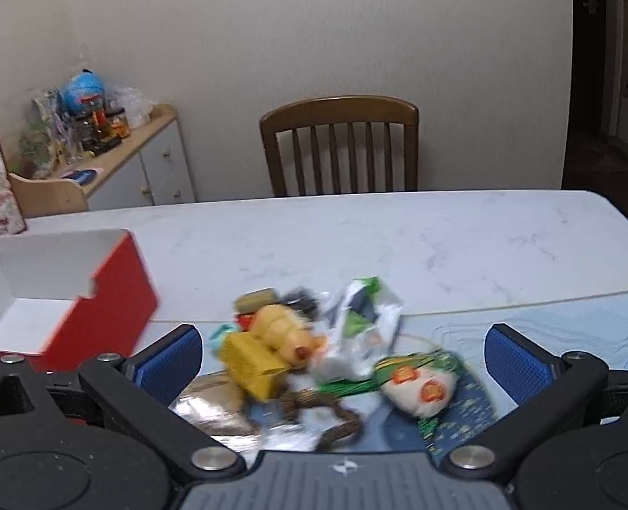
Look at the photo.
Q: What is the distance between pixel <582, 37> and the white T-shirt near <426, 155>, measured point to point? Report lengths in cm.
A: White T-shirt not visible
Q: If I'm looking through this camera, how far away is pixel <279, 436>? Report lengths in cm.
A: 34.9
Q: Is a red box in the frame? Reply YES or NO.
A: YES
Q: Check whether the distance from the camera to pixel <360, 419> is below 20 cm. Reply YES or NO.
A: NO
